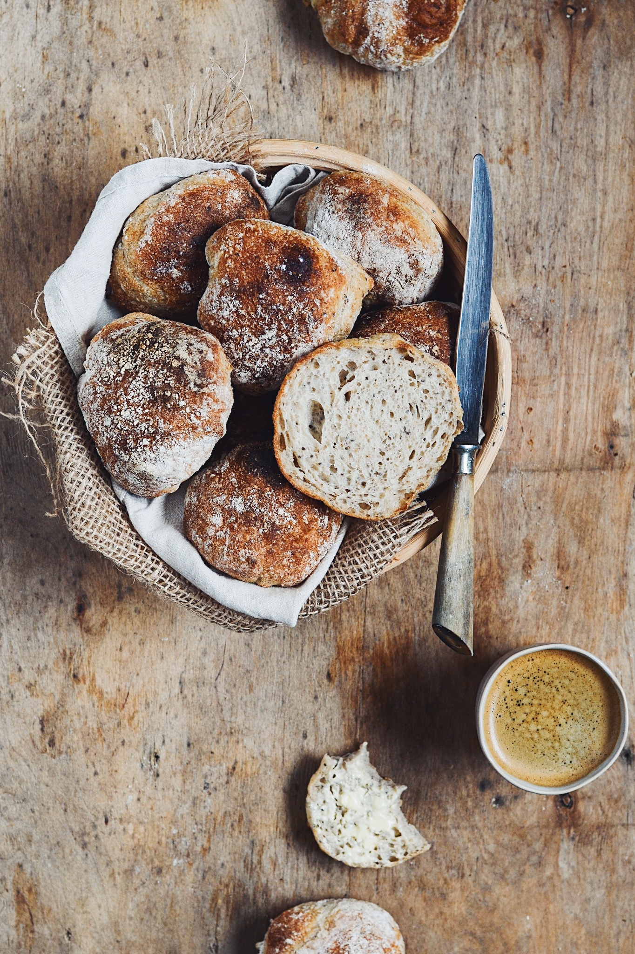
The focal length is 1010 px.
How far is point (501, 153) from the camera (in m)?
0.579
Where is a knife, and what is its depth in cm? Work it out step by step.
Position in the image: (470, 440)
Edges: (451, 646), (482, 157)
Apparent size = √((482 - 451)² + (646 - 157)²) = 490 px
Physical size ≈ 24.0 cm
Depth = focal length · physical size / apparent size = 1010 · 24.0 / 490 = 49.5 cm
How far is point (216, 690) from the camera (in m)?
0.587
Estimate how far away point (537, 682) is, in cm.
54.6
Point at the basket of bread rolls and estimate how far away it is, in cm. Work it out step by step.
Position in the image: (255, 376)
Edges: (213, 620), (301, 143)
Apparent size = √((301 - 213)² + (620 - 143)²) = 485 px
Physical size ≈ 23.5 cm
Depth = focal length · physical size / apparent size = 1010 · 23.5 / 485 = 48.9 cm
